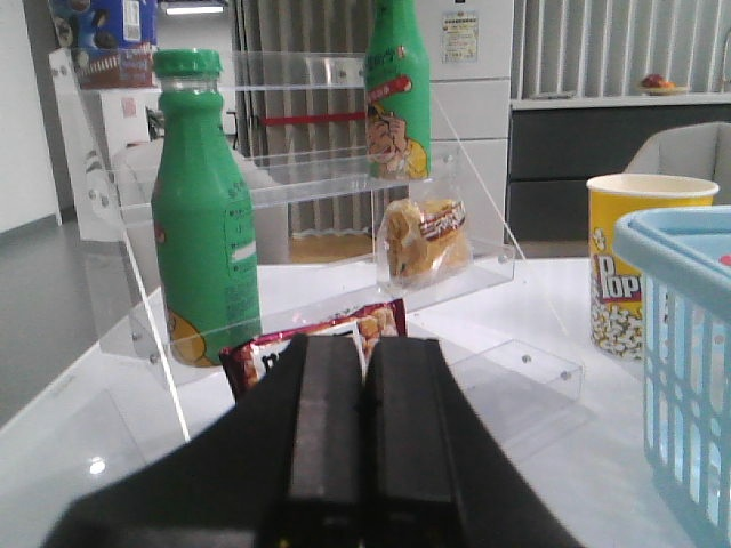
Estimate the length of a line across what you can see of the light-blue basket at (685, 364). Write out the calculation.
True size ≈ 20.7 cm
Edge pixels: (672, 208), (672, 509)
Size in the image = 509 − 208 = 301 px
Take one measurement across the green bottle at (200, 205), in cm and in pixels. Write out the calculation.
True size ≈ 6.3 cm
Edge pixels: (152, 211), (251, 200)
Size in the image = √((251 − 152)² + (211 − 200)²) = 100 px
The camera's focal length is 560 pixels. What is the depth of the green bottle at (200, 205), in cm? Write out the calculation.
Distance = focal length × true size ÷ size in the image = 560 × 6.3 ÷ 100 = 35.3 cm
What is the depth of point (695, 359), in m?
0.332
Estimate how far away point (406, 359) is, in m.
0.104
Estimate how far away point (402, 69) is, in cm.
52.1
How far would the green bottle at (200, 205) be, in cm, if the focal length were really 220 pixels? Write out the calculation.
Distance = focal length × true size ÷ size in the image = 220 × 6.3 ÷ 100 = 13.9 cm
